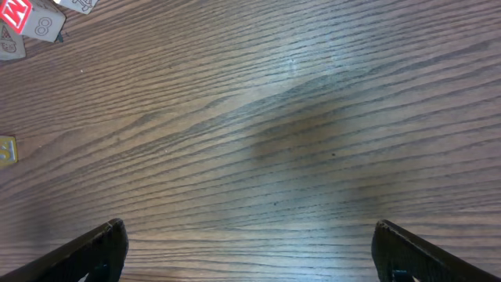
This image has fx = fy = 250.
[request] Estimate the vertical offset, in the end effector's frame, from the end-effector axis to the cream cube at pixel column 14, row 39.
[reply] 58 mm up.
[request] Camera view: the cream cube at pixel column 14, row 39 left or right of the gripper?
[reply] Left.
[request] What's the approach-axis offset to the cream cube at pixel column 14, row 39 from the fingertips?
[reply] 202 mm.
